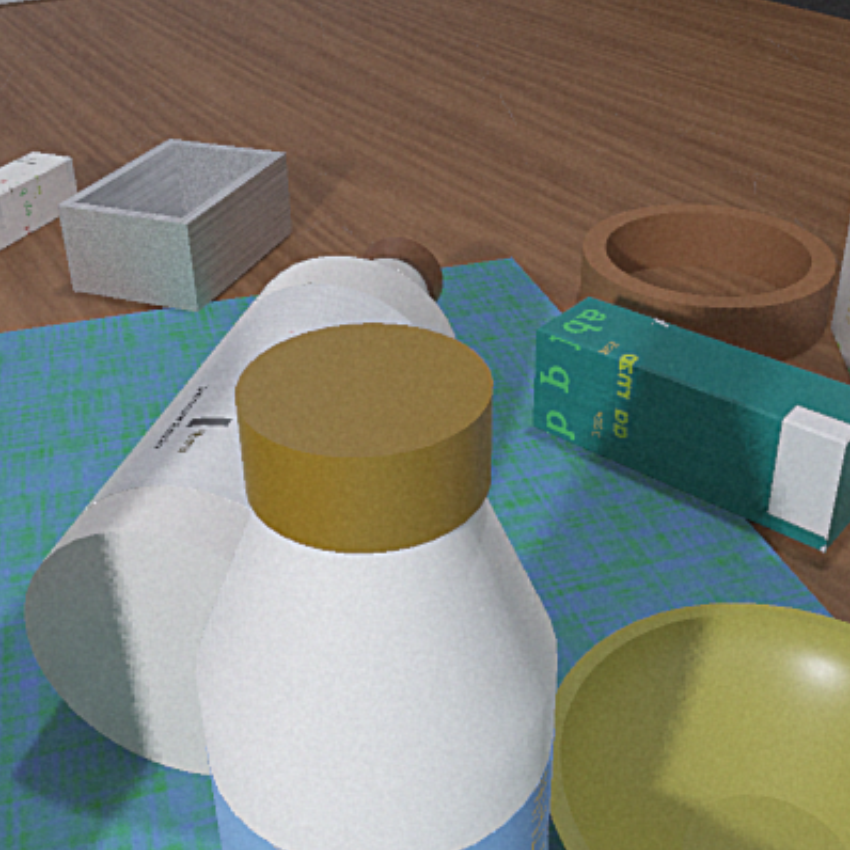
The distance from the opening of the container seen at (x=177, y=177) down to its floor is 3.2 cm.
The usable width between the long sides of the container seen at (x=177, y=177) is 4.8 cm.
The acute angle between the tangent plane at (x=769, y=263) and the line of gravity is 0 deg.
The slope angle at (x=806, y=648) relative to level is 62 deg.
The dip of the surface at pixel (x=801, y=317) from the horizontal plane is 90 deg.
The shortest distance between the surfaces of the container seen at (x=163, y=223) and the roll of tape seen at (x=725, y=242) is 13.5 cm.
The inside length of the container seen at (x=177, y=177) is 7.2 cm.
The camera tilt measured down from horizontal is 33 deg.
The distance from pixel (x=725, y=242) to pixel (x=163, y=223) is 22.4 cm.
